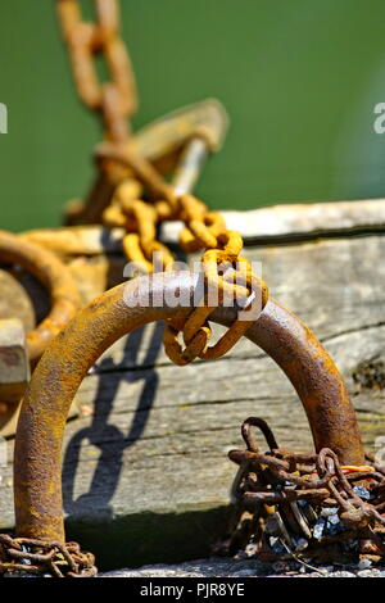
estimated depth of the corroded metal loop near x=125, y=321: 93.8 centimeters
the spot at pixel x=336, y=220 z-depth: 120.1 centimeters
the spot at pixel x=370, y=518-to-spot at pixel x=103, y=389 depth gap: 18.1 centimeters
range the corroded metal loop near x=125, y=321 to the spot at pixel x=137, y=398: 16.4 centimeters
camera range to the spot at pixel x=137, y=398: 109.3 centimeters
true distance the spot at pixel x=103, y=389 to the spot at pixel x=336, y=220: 22.5 centimeters
